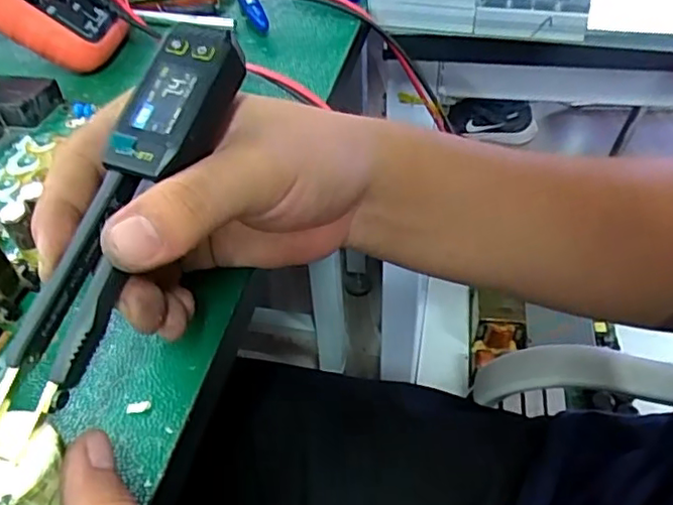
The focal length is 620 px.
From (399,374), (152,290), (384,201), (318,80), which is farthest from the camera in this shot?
(399,374)

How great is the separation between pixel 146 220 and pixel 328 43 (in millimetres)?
265

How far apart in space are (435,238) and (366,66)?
25.9 cm

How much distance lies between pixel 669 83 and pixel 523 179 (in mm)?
233

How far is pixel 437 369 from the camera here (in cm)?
88.1

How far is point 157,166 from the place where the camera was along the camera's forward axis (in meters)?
0.19

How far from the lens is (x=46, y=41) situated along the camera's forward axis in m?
0.37

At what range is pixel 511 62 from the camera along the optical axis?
43.6 centimetres

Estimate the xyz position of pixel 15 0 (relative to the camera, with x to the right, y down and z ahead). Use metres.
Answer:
(-0.180, -0.141, 0.360)

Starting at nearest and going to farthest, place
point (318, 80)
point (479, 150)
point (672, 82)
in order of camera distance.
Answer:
1. point (479, 150)
2. point (318, 80)
3. point (672, 82)

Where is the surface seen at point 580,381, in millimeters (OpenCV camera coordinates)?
(164, 87, 412)

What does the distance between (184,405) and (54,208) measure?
79 mm

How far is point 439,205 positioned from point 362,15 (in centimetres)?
21.1

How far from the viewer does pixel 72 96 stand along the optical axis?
376 mm

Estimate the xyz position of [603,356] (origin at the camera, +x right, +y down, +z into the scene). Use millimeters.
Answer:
(182, 71, 419)

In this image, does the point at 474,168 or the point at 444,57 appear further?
the point at 444,57

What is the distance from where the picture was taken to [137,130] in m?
0.20

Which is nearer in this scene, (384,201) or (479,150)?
(384,201)

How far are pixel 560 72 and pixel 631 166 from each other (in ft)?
0.47

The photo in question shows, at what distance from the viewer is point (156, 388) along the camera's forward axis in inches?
8.76

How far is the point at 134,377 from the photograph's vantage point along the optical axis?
22.7 cm

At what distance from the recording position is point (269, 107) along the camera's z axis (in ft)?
0.76

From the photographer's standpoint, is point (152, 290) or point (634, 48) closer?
point (152, 290)
